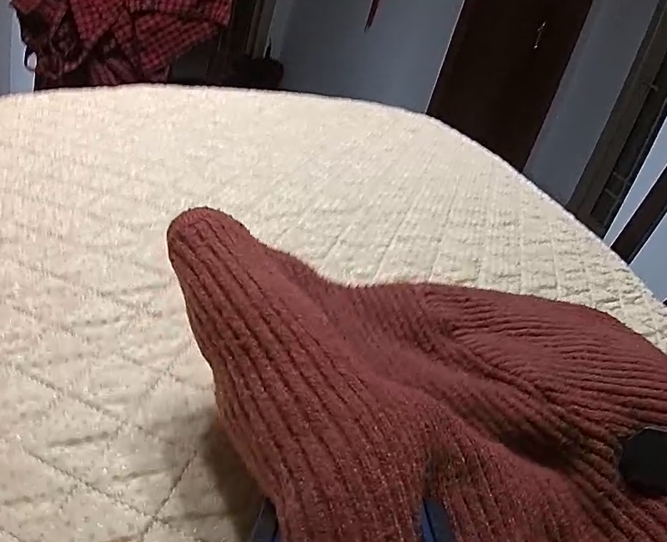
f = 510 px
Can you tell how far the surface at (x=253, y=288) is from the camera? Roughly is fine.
15 centimetres.

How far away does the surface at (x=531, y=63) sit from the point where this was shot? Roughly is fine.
256 centimetres.

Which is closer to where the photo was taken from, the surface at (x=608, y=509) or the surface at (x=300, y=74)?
The surface at (x=608, y=509).

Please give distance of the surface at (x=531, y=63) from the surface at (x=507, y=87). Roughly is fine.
22 centimetres.

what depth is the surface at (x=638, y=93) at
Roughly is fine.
225 centimetres.

